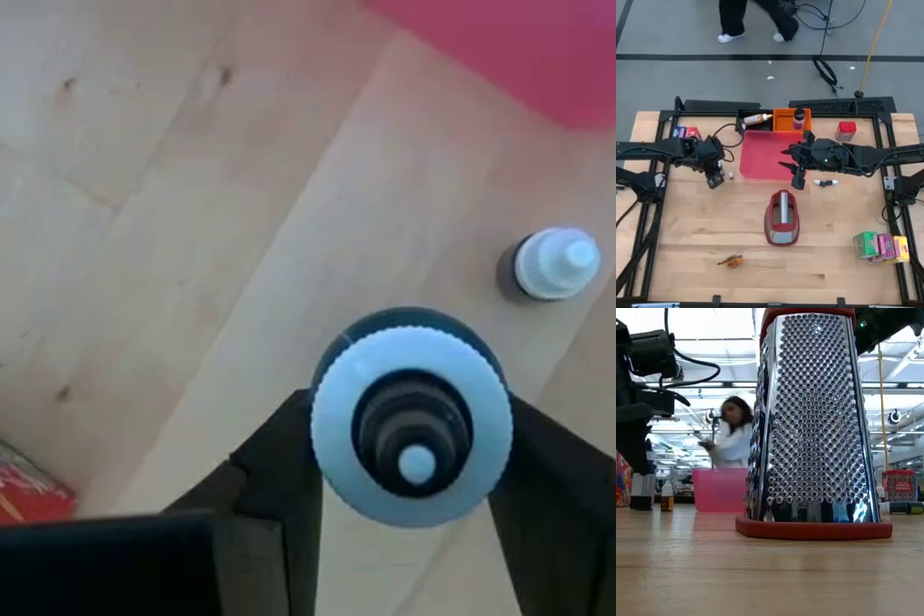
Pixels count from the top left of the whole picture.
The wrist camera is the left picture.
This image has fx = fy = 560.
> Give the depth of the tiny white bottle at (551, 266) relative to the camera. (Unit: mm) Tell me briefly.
I'd say 125 mm.
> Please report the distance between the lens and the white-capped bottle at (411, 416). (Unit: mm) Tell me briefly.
About 69 mm from the camera.
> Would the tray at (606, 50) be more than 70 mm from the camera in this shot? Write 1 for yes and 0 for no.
1
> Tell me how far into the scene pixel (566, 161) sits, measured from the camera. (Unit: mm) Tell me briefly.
Roughly 163 mm.
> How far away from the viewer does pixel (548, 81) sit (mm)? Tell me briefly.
It's about 146 mm away.
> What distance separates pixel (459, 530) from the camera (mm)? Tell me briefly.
Roughly 164 mm from the viewpoint.
